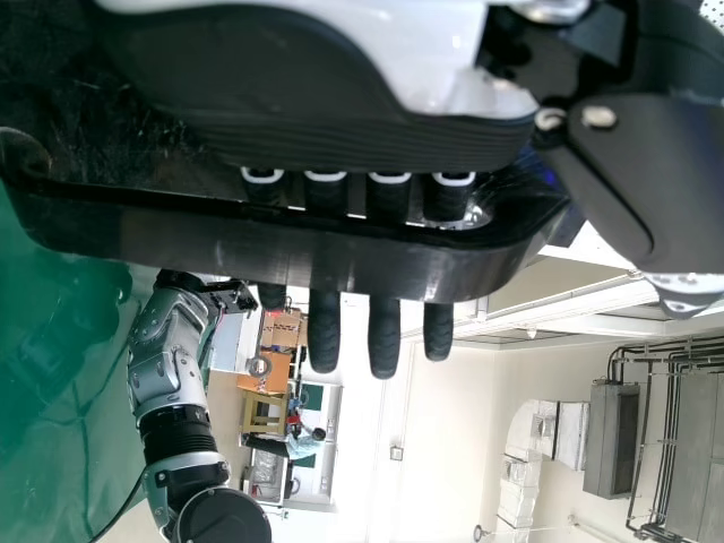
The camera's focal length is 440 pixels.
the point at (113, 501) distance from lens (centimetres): 36
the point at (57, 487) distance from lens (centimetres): 26
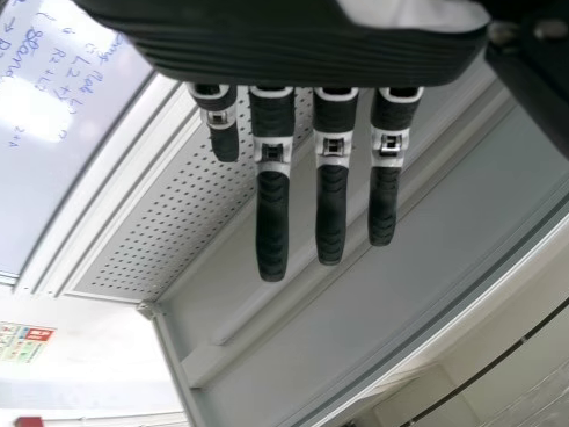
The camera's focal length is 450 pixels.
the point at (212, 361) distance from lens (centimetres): 82
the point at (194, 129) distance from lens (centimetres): 69
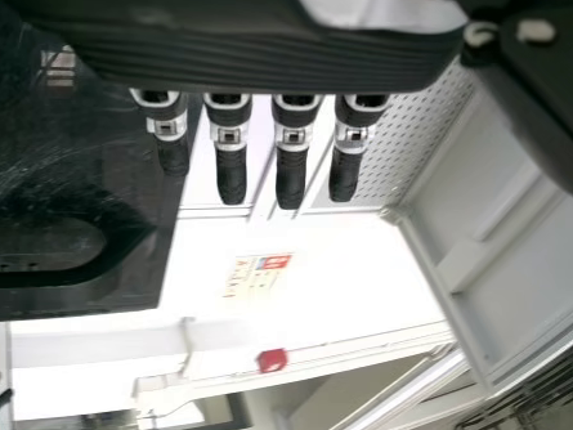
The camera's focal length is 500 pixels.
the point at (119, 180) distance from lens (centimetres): 24
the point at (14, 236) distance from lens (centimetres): 25
